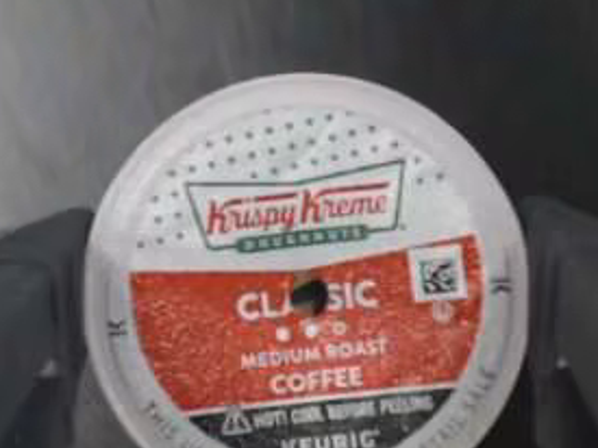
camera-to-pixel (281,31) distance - 199 millimeters
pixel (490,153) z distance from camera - 200 millimeters
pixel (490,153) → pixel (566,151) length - 11 millimeters
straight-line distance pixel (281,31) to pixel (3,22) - 40 millimeters
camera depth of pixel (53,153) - 201 millimeters
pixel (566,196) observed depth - 199 millimeters
